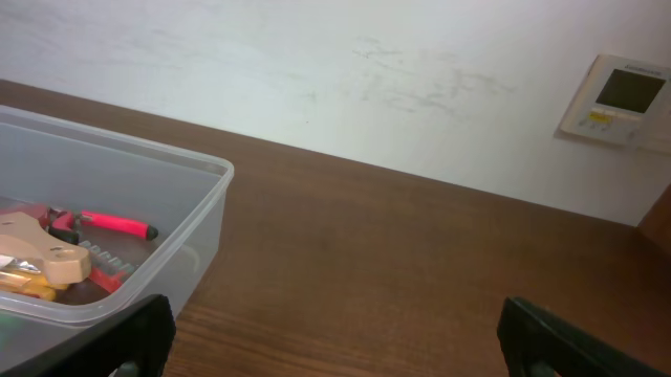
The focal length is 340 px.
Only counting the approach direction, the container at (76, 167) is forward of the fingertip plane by 9.3 in.
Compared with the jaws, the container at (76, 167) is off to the left.
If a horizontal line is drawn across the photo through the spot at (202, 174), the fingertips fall below it.
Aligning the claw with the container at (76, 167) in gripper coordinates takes 10.0 in to the left and 1.9 in down.
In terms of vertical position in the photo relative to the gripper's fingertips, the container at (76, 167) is further up.
